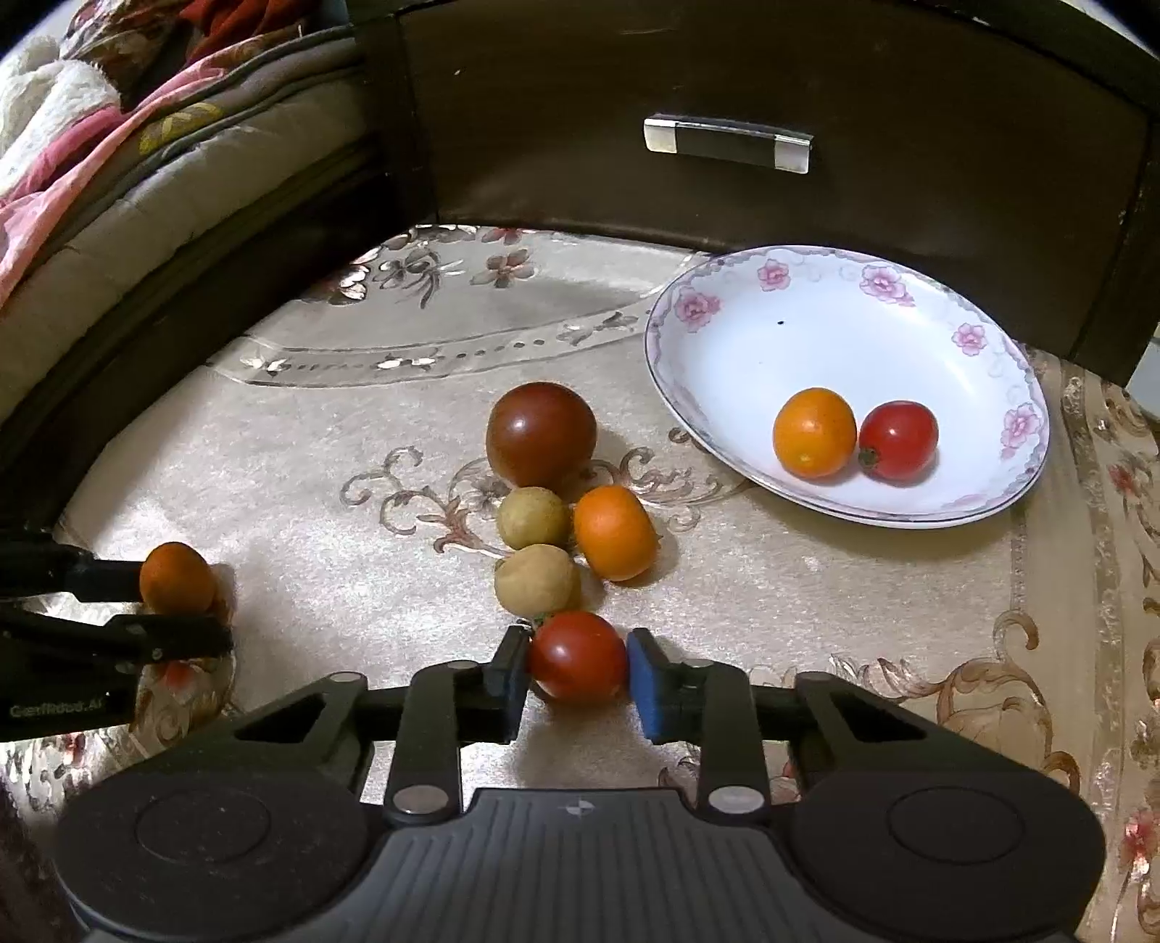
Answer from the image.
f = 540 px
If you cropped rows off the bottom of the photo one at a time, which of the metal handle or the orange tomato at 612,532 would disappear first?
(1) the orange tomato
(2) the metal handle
1
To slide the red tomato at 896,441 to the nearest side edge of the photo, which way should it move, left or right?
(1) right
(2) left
1
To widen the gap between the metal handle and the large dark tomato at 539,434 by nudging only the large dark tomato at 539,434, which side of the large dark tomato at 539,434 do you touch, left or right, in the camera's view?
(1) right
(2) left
1
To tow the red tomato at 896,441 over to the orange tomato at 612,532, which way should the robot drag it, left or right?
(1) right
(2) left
2
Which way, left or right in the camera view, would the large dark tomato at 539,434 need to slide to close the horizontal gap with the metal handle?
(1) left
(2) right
2
